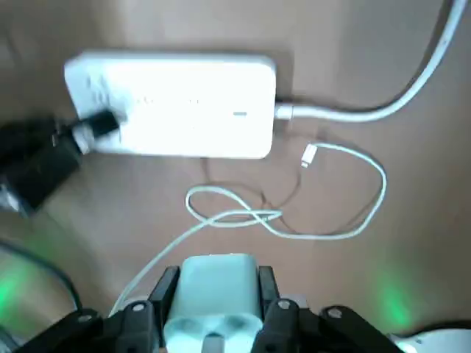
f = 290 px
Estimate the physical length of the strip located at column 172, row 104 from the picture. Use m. Roughly 0.183 meters
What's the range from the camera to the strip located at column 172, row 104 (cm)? Roughly 25.0 centimeters
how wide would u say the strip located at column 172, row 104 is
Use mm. Roughly 94 millimeters
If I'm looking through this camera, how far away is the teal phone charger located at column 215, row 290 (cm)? Roughly 12.6 centimeters
